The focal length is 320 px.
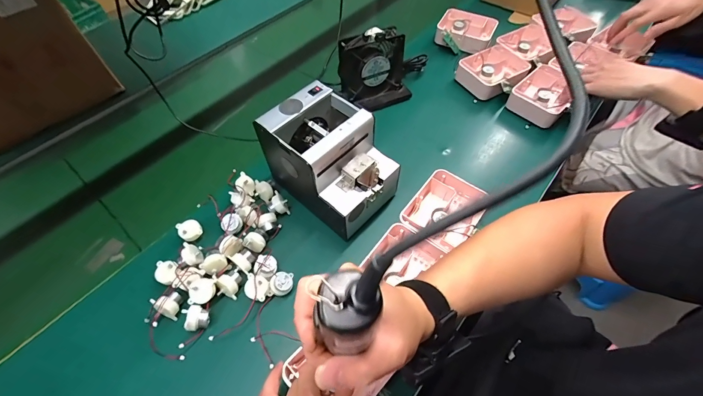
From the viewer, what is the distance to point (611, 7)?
32.72 inches

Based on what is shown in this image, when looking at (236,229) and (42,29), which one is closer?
(236,229)

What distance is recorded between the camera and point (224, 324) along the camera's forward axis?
1.429 feet

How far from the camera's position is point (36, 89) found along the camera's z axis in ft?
2.091

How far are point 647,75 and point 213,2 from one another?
3.682 ft

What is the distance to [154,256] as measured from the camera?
20.02 inches

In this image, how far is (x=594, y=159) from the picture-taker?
0.785 m

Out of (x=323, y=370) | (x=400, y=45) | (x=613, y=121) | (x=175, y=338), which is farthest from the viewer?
(x=613, y=121)

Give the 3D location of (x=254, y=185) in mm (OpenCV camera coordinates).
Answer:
(-165, -22, 538)

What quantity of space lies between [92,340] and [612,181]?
42.98 inches

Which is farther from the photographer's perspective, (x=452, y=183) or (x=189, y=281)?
(x=452, y=183)

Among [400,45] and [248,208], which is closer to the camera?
[248,208]

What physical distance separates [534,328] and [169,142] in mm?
790

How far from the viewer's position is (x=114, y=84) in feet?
2.377

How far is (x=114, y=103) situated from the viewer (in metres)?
0.747

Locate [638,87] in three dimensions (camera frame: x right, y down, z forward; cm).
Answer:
(45.6, -17.6, 50.0)

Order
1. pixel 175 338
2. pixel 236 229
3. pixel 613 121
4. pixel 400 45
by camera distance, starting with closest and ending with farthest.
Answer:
pixel 175 338 < pixel 236 229 < pixel 400 45 < pixel 613 121

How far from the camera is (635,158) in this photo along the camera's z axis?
74.7 centimetres

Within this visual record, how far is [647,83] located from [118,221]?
2.939 ft

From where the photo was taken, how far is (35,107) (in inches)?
25.52

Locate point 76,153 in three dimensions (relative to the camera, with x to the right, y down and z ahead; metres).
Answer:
(-0.568, -0.092, 0.652)

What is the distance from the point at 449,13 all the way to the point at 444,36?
0.267ft

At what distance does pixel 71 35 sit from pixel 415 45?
2.401 ft
